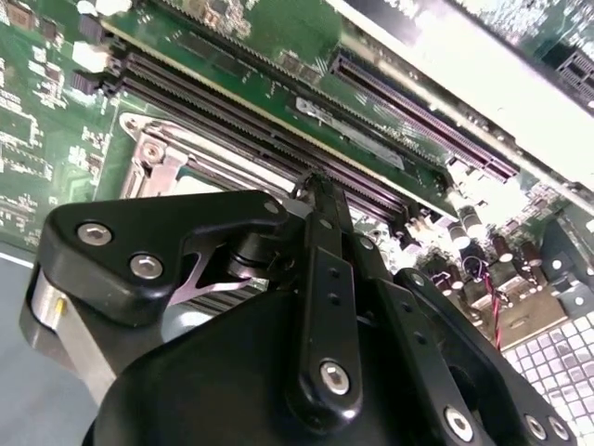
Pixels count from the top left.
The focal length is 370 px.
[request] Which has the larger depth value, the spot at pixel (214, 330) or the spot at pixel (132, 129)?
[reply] the spot at pixel (132, 129)
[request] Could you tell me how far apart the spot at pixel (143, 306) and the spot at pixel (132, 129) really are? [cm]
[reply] about 11.0 cm
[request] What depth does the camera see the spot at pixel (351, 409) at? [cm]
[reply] about 6.1 cm
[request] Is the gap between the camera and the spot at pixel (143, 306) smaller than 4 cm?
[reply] no
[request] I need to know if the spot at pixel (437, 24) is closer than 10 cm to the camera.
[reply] yes
